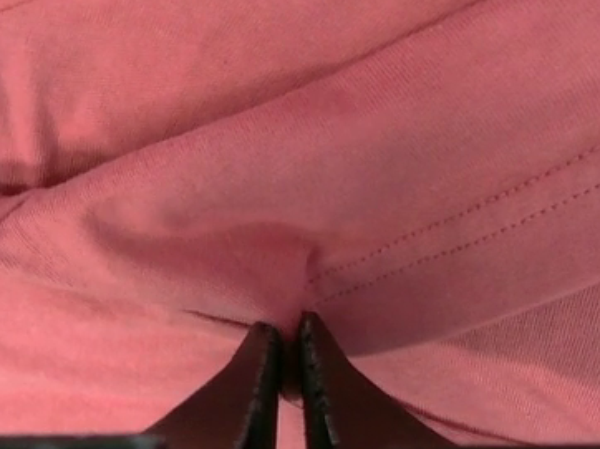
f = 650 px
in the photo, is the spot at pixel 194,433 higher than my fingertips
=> No.
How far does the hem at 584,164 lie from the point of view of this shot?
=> Somewhere near 4.7 inches.
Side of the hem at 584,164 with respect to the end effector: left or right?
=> Should be right.
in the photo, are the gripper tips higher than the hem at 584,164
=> No.
